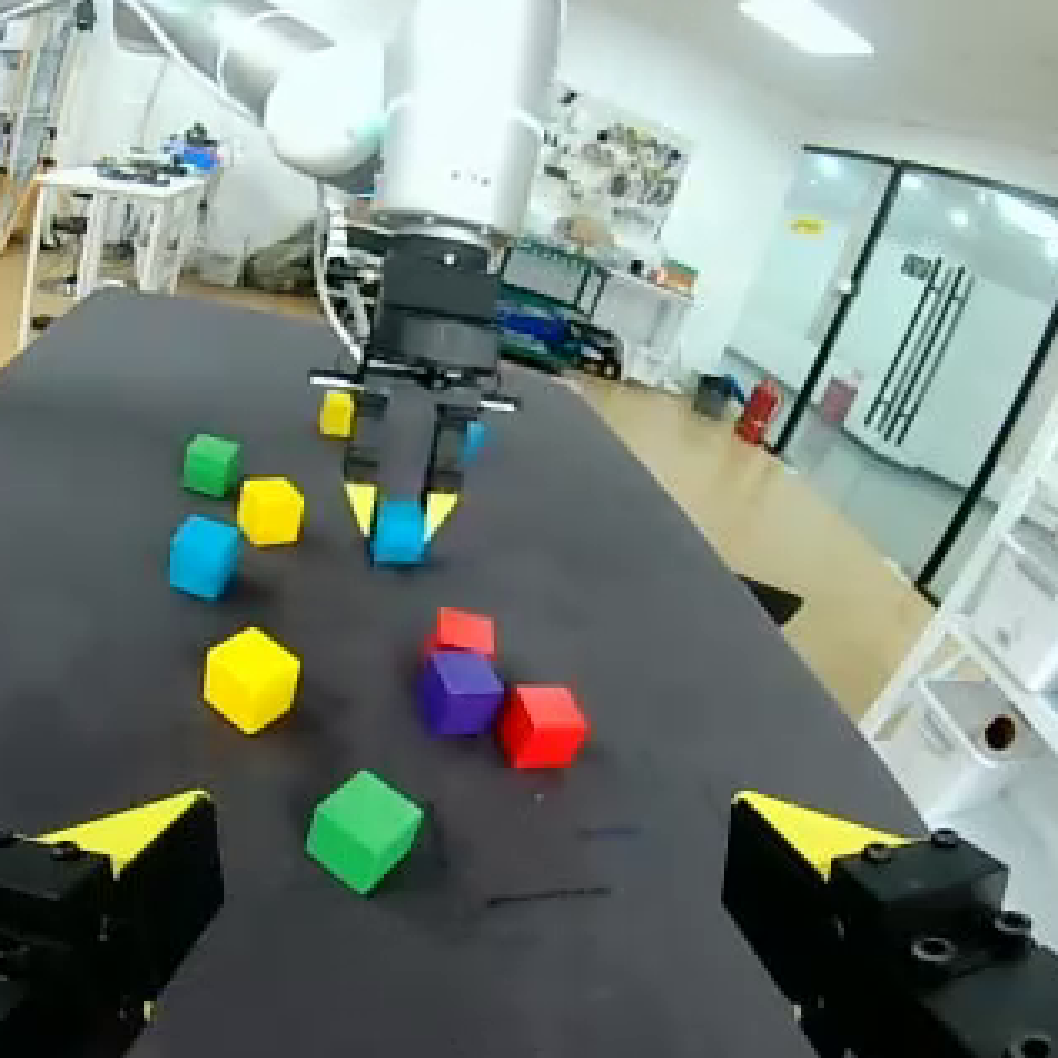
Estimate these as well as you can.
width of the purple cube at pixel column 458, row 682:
41 mm
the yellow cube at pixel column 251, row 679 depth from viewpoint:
283 mm
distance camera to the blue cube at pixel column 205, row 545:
350 mm
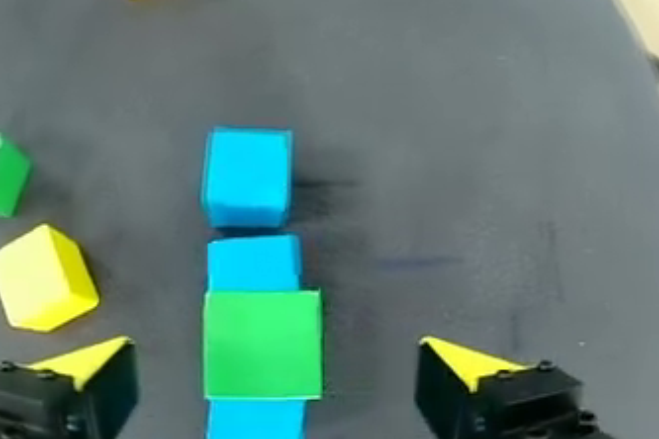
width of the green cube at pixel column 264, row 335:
31 mm
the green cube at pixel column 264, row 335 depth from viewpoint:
106 mm
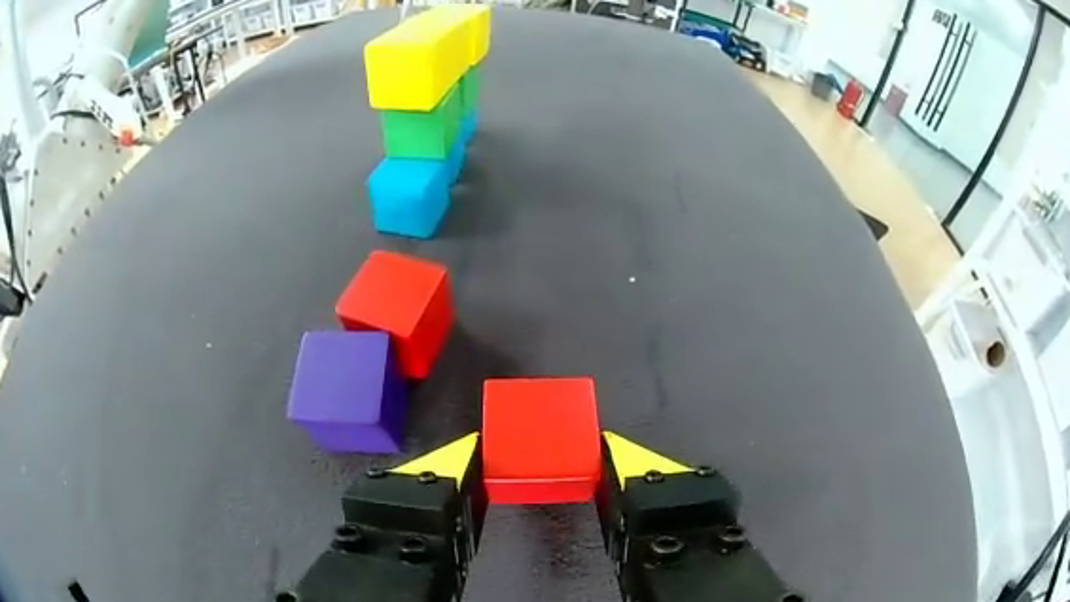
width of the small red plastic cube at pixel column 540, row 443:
30 mm
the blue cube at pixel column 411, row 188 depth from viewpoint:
163 mm
